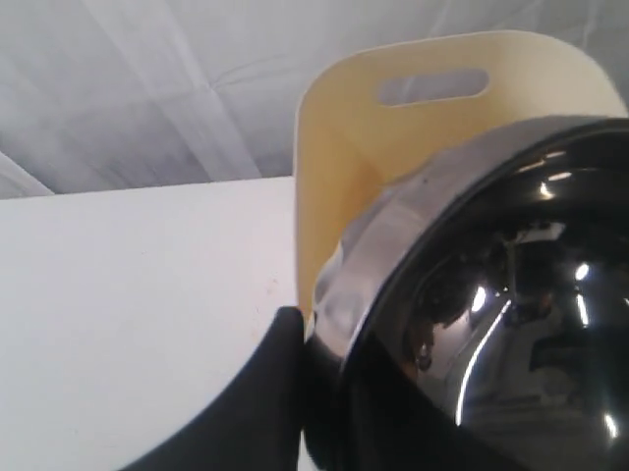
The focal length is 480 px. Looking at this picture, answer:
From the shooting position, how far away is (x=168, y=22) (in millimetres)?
390

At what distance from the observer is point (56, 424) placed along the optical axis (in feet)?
1.207

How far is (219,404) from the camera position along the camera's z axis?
7.6 centimetres

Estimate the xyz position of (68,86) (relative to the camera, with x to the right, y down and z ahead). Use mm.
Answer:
(-227, -118, 453)

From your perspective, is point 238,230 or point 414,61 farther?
point 238,230

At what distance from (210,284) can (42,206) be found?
206 millimetres

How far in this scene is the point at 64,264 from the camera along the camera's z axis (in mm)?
441

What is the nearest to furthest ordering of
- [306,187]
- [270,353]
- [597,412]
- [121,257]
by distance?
[270,353] → [597,412] → [306,187] → [121,257]

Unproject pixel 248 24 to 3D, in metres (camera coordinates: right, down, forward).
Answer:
(-0.052, -0.152, 0.388)

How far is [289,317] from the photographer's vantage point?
0.361 feet

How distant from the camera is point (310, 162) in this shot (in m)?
0.301

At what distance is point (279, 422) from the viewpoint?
71 mm

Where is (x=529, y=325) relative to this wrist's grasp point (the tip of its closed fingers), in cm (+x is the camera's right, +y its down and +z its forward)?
(5.4, -0.3, 0.6)

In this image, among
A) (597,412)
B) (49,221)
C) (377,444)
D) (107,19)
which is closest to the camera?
(377,444)

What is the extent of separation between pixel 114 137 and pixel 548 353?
0.485m

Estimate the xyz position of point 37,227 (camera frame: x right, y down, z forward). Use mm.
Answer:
(-264, 13, 469)

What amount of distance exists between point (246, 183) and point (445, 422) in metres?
0.396

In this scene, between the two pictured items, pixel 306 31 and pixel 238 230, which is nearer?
pixel 306 31

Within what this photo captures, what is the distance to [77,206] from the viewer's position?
0.474 m

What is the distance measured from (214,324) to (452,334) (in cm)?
29.4

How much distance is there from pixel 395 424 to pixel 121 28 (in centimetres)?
41.0

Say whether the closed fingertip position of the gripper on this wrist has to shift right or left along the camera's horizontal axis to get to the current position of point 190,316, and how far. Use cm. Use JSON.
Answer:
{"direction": "left", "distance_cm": 10.2}

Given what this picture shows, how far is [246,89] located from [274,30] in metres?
0.071

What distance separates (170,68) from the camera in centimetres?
43.1

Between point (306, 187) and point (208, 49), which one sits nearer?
point (306, 187)

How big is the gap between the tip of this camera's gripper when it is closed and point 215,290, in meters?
0.298

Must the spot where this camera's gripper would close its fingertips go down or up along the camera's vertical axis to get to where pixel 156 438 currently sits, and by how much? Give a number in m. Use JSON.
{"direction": "down", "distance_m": 0.130}
